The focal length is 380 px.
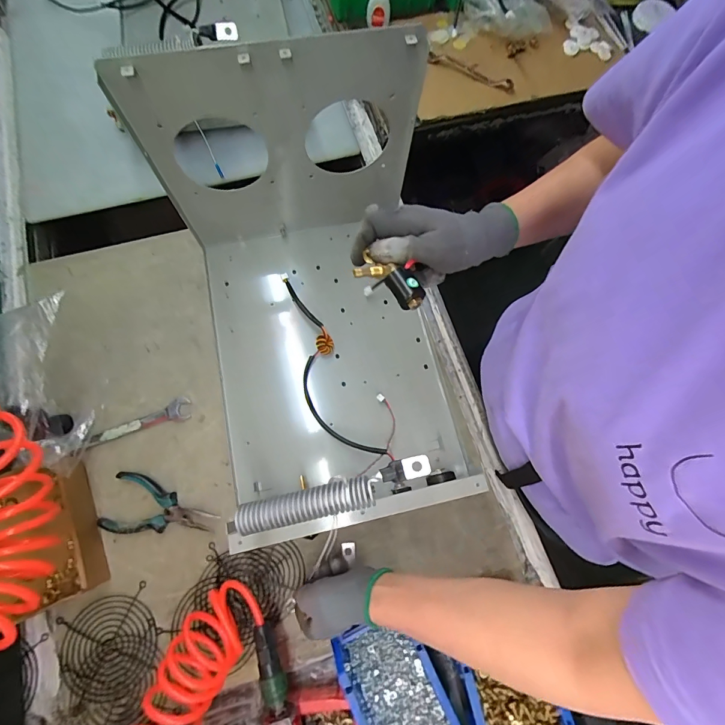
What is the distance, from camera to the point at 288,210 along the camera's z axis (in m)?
0.593

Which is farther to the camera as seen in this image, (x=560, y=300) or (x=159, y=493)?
(x=159, y=493)

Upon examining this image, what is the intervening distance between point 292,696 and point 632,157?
25.35 inches

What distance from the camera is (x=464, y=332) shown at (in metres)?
0.987

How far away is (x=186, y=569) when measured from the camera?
51.0cm

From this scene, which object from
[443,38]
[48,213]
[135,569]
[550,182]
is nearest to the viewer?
[550,182]

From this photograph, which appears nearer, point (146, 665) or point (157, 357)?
point (146, 665)

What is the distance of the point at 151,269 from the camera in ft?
2.050

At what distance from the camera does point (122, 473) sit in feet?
1.744

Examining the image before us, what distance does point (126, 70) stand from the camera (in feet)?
1.178

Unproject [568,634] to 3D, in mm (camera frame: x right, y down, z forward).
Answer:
(154, 204, 285)

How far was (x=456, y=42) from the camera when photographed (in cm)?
76.9

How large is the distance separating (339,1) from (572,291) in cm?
80.8

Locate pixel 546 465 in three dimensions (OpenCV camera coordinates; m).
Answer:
(0.175, 0.098, 0.361)

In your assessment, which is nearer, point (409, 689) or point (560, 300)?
point (560, 300)

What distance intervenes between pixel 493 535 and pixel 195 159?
2.538 ft

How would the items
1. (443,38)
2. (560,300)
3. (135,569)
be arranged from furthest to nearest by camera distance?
1. (443,38)
2. (135,569)
3. (560,300)

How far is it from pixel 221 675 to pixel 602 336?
51.2 centimetres

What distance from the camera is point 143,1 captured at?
758mm

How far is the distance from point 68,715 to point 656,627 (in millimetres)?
636

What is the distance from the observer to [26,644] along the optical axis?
477 mm

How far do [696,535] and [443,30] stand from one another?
3.119 ft

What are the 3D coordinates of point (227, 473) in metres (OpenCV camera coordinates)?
(-0.195, 0.161, 0.549)
